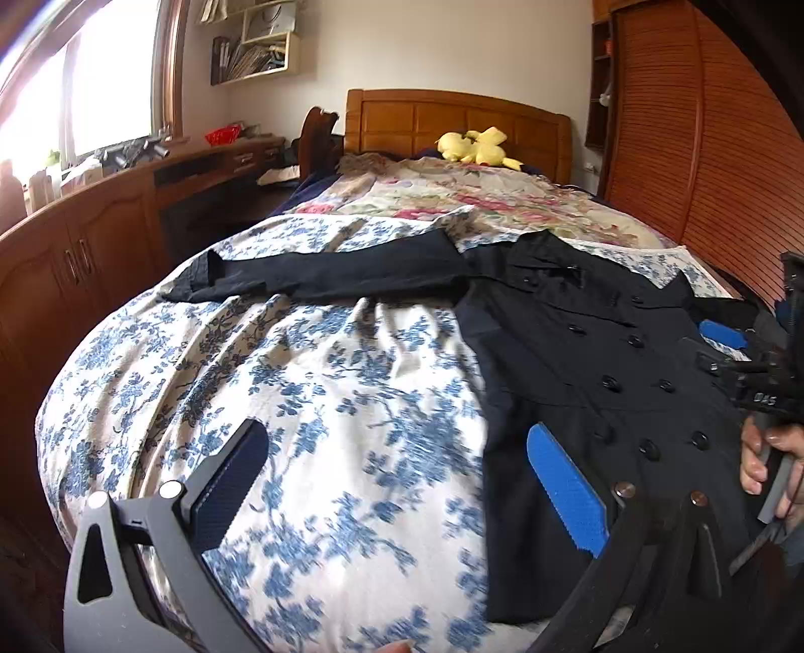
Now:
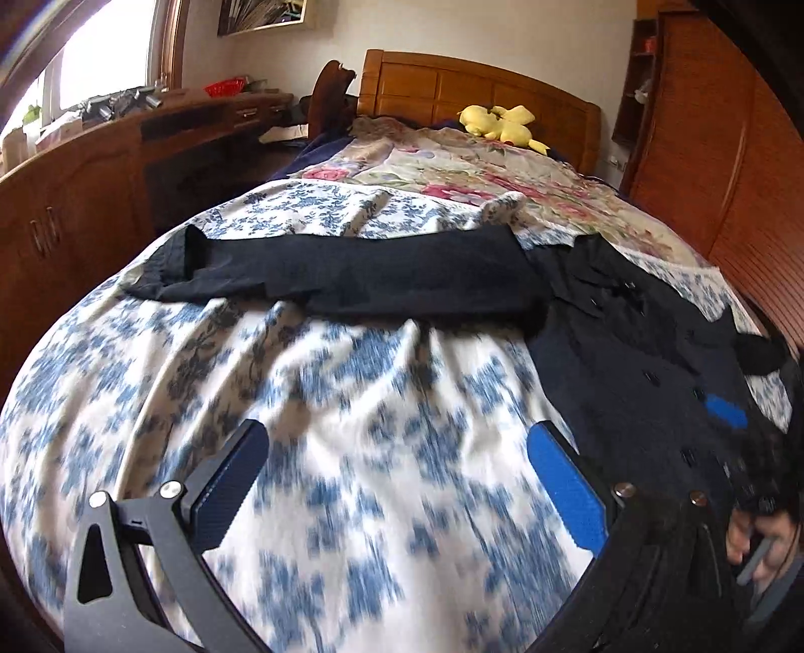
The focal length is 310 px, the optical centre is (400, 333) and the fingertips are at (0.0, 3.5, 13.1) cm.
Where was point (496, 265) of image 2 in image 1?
[434, 259]
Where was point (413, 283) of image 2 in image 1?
[369, 274]
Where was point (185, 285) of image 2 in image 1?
[209, 289]
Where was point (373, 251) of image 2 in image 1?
[343, 258]
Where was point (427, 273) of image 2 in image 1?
[380, 267]
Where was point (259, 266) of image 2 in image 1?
[261, 273]
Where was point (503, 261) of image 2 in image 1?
[440, 256]
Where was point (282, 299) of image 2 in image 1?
[277, 292]
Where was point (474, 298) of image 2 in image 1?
[411, 279]
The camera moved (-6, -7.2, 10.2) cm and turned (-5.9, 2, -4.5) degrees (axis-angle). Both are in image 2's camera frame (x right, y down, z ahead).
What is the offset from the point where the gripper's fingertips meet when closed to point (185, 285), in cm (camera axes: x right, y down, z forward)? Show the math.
Match in image 1: (209, 289)
Lens distortion: too large to triangulate
Estimated depth ≈ 24.8 cm
Right of the camera ≈ -21.1 cm
Down from the camera ≈ -4.8 cm
From the fingertips = (right, down, depth) - fingertips = (-21.1, -4.8, 24.8) - (0.0, 3.5, 13.1) = (-21.1, -8.3, 11.7) cm
Between the fingers? no
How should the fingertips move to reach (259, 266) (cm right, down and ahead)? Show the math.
Match in image 1: (261, 273)
Lens distortion: too large to triangulate
Estimated depth ≈ 27.2 cm
Right of the camera ≈ -13.7 cm
Down from the camera ≈ -6.5 cm
From the fingertips = (right, down, depth) - fingertips = (-13.7, -6.5, 27.2) - (0.0, 3.5, 13.1) = (-13.7, -10.0, 14.1) cm
Between the fingers? no
